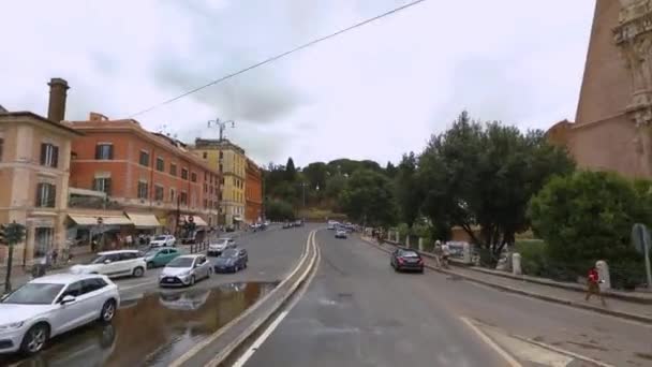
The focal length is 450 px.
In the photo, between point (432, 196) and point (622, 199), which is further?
point (432, 196)

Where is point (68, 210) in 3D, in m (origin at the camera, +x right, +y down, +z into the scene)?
(-21.46, 2.28, 37.22)

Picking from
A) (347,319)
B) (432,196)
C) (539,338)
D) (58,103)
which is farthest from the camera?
(58,103)

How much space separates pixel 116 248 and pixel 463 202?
1317 inches

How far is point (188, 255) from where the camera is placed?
2488 cm

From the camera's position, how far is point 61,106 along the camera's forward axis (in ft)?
151

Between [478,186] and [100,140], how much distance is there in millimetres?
39440

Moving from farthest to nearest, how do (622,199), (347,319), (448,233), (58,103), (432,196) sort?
1. (58,103)
2. (448,233)
3. (432,196)
4. (622,199)
5. (347,319)

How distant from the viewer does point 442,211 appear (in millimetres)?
32469

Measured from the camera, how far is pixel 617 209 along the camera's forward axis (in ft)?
61.5

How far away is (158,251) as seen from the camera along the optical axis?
33406 mm

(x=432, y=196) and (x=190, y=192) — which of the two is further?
(x=190, y=192)

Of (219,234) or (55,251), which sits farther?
(219,234)

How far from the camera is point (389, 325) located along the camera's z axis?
39.2ft

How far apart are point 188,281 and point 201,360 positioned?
1523 cm

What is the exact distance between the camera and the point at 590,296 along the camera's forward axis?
54.6 feet

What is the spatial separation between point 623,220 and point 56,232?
38.0 metres

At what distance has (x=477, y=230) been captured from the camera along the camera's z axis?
147 feet

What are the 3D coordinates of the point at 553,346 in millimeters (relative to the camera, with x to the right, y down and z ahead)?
(4971, 3544, 9758)

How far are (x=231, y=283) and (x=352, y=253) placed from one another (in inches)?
869

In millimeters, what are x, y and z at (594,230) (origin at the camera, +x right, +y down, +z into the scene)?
(11381, 1976, 18953)

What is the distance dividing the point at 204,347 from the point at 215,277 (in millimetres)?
18229

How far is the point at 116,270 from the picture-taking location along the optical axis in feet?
85.0
